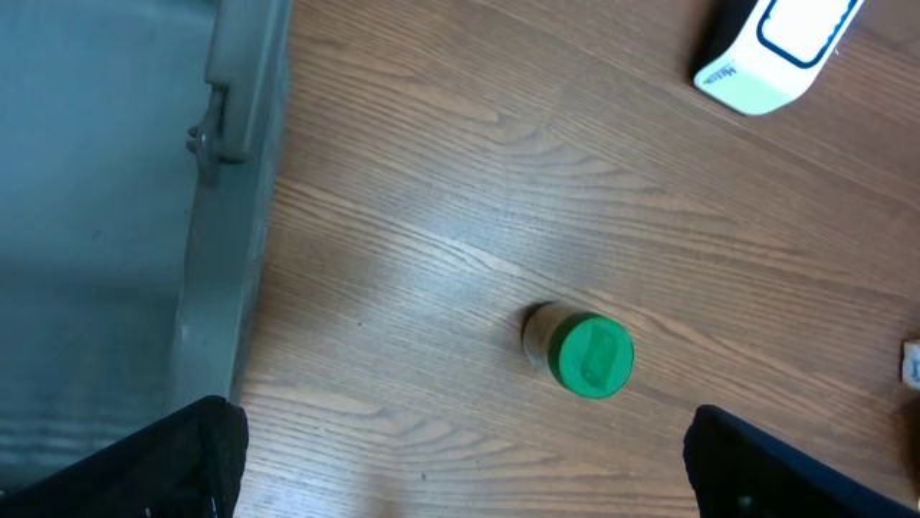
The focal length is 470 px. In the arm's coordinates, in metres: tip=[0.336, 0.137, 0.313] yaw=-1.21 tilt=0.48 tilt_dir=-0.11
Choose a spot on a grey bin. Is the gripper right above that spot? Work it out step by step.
Grey bin: at (99, 216)
Going straight down, the gripper lands at: (376, 288)
Offset right in the picture ≈ -0.210 m
Offset up in the picture ≈ 0.058 m
Picture right, in the arm's axes = (cos(yaw), sin(yaw)) = (cos(-1.21), sin(-1.21)) = (0.353, -0.936)
Picture up, in the arm's axes = (-sin(yaw), cos(yaw)) = (0.936, 0.353)
Move = offset right × picture right + offset up × picture up = -0.210 × (0.353, -0.936) + 0.058 × (0.936, 0.353) = (-0.020, 0.217) m
Goal = tip + move = (0.336, 0.137) + (-0.020, 0.217) = (0.316, 0.354) m
Distance to move = √((-0.020)² + 0.217²) = 0.218 m
Lined up (within 0.02 m)? 0.218 ≥ 0.02, so no
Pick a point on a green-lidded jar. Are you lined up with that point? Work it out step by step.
Green-lidded jar: at (588, 353)
Going straight down, the gripper lands at: (376, 288)
Offset right in the picture ≈ 0.158 m
Offset up in the picture ≈ -0.046 m
Picture right, in the arm's axes = (cos(yaw), sin(yaw)) = (cos(-1.21), sin(-1.21)) = (0.353, -0.936)
Picture up, in the arm's axes = (-sin(yaw), cos(yaw)) = (0.936, 0.353)
Move = offset right × picture right + offset up × picture up = 0.158 × (0.353, -0.936) + (-0.046) × (0.936, 0.353) = (0.013, -0.164) m
Goal = tip + move = (0.336, 0.137) + (0.013, -0.164) = (0.349, -0.027) m
Distance to move = √(0.013² + (-0.164)²) = 0.165 m
Lined up (within 0.02 m)? 0.165 ≥ 0.02, so no
